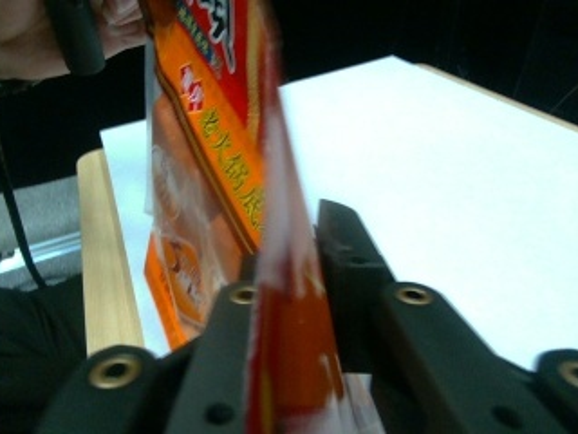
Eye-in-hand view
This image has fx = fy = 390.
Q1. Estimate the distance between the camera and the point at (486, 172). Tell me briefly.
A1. Somewhere near 40.9 cm.

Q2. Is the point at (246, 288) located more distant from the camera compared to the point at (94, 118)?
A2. no

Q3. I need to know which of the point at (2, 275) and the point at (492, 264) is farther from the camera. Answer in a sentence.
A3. It would be the point at (2, 275).

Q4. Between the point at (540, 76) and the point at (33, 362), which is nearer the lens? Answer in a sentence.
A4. The point at (33, 362) is in front.

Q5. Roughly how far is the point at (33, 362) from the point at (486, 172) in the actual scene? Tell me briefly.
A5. Looks like 44.4 cm.

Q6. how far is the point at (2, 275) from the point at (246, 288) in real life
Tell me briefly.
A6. About 149.8 cm.

